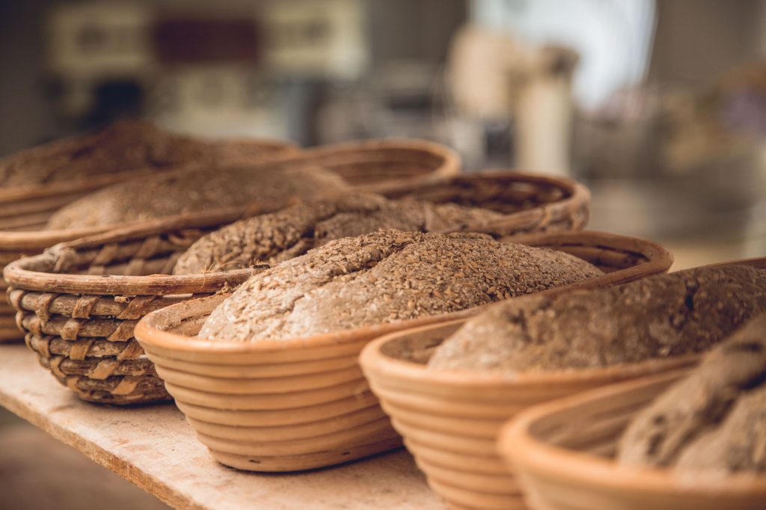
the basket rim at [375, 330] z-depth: 59.6cm
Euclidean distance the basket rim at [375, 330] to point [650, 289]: 12.0cm
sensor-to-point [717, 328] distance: 57.2cm
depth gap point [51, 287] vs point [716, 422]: 23.9cm
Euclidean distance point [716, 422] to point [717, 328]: 9.0cm
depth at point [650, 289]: 57.7cm
